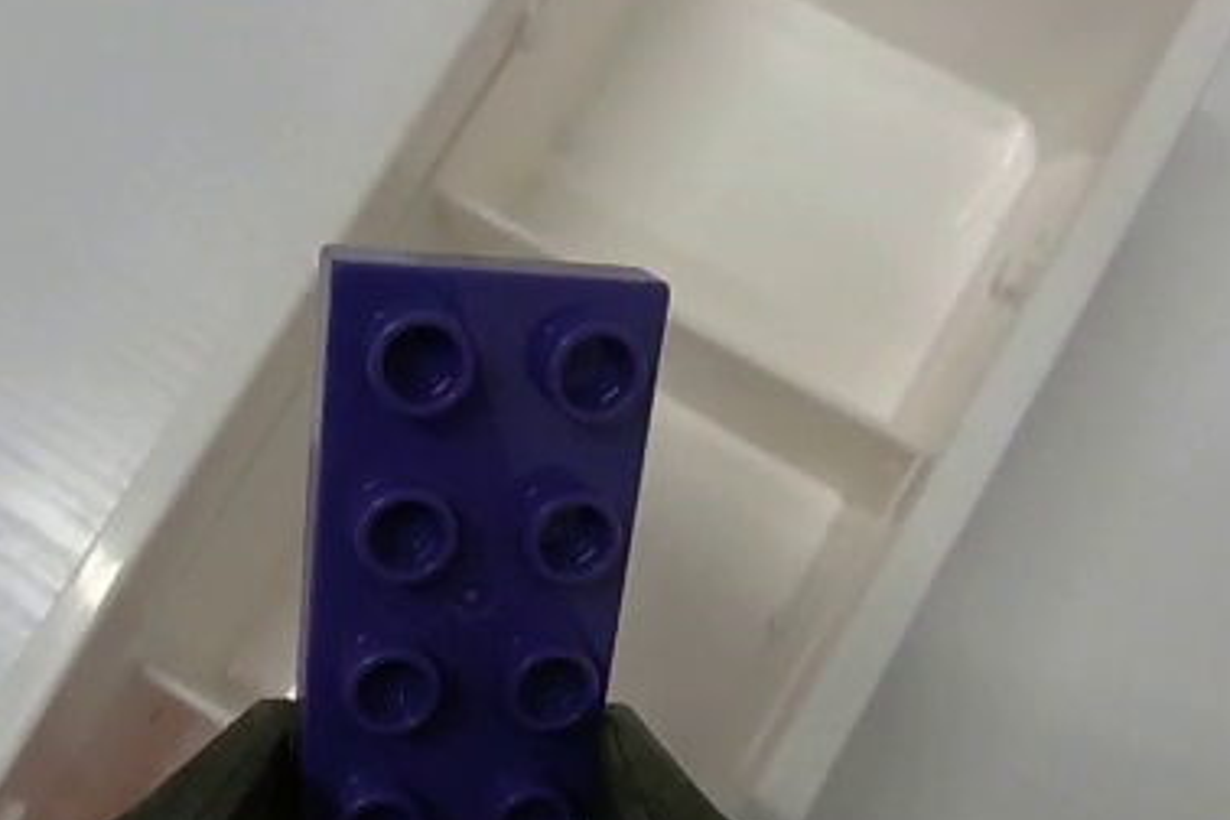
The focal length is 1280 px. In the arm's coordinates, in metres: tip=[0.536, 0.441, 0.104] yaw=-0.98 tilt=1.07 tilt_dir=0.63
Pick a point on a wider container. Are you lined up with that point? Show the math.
Wider container: pixel (857, 66)
Where the gripper would land, going straight down: (440, 734)
Gap right in the image: about 0.069 m
Gap up in the image: about 0.127 m
Image right, in the arm's axes = (cos(yaw), sin(yaw)) = (cos(-0.98), sin(-0.98)) = (0.557, -0.830)
Image up, in the arm's axes = (-sin(yaw), cos(yaw)) = (0.830, 0.557)
Move = gap right * image right + gap up * image up = 0.069 * (0.557, -0.830) + 0.127 * (0.830, 0.557) = (0.144, 0.013) m
Goal = tip + move = (0.536, 0.441) + (0.144, 0.013) = (0.680, 0.454) m
Length of the move = sqrt(0.144^2 + 0.013^2) = 0.145 m
Lined up (within 0.02 m)? 0.145 >= 0.02, so no
